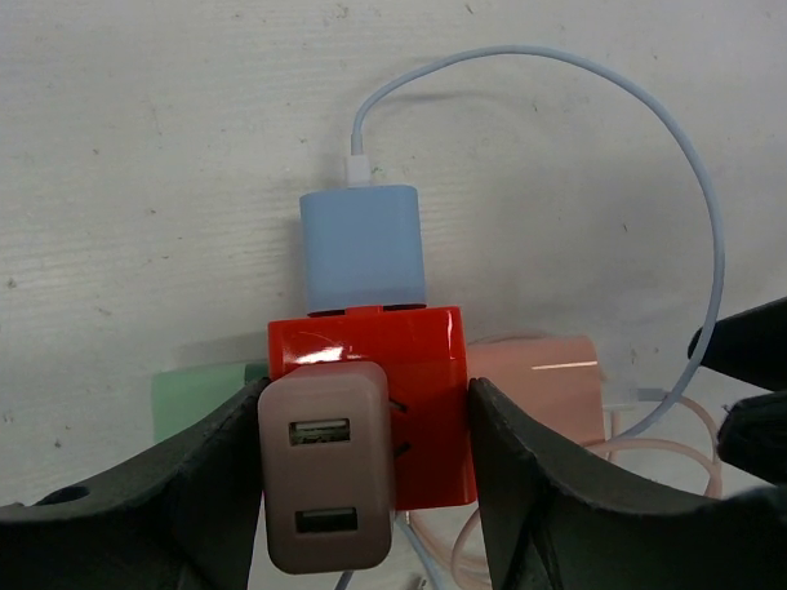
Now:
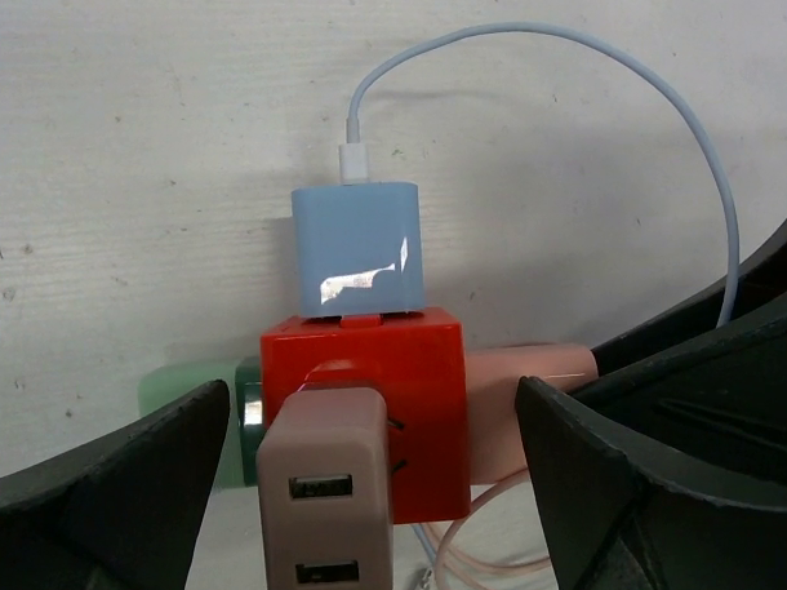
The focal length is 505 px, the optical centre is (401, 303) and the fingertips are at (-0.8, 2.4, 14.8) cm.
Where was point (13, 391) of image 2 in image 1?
[2, 426]
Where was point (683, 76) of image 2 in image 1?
[665, 82]
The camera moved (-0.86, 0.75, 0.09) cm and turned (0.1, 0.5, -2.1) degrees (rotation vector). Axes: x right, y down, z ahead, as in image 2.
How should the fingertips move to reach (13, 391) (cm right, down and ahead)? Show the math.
Match in image 1: (2, 426)
Lens distortion: small
With the camera's turn undone = (2, 426) rotated by (-0.1, -0.5, 2.1) degrees = (-10, 413)
Shift in x = -10 - 13 = -23 px
Pixels from centre = -10 - 401 = -411 px
Depth = (focal length * move right - pixels from centre * move ahead) / shift = (505 * (-0.86) - (-411) * 0.09) / (-23) = (-434.3 - (-36.99)) / (-23) = -397.31 / (-23) = 17.3 cm
Right of the camera: about -13.5 cm
Down from the camera: about 3.1 cm
From the fingertips = (right, down, depth) - fingertips = (-13.5, 3.1, 17.3) - (-0.8, 2.4, 14.8) = (-12.7, 0.7, 2.5) cm
Between the fingers? no
